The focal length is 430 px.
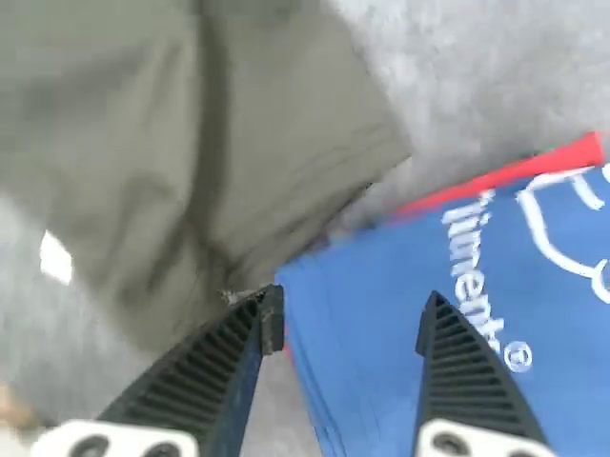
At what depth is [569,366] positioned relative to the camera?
20.5 centimetres

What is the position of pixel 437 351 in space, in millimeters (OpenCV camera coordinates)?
(29, 29, 102)

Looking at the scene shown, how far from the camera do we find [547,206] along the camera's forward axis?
7.49 inches

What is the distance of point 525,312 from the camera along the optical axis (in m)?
0.198

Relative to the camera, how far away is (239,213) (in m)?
0.208

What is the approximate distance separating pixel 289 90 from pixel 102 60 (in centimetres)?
7.8

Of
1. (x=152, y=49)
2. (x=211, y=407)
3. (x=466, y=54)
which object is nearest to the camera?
(x=211, y=407)

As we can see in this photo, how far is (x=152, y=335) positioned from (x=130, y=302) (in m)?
0.021

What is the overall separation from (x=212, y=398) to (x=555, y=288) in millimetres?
170

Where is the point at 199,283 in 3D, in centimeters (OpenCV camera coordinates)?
(-5.7, 2.7, 21.4)

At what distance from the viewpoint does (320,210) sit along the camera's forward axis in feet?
0.705

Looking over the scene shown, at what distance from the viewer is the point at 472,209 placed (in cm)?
18.4

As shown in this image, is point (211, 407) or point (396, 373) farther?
point (396, 373)

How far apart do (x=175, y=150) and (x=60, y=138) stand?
1.85 inches

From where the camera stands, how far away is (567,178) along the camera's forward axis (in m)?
0.191

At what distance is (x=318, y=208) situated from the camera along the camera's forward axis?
0.215 metres

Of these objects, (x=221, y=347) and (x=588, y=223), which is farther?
(x=588, y=223)
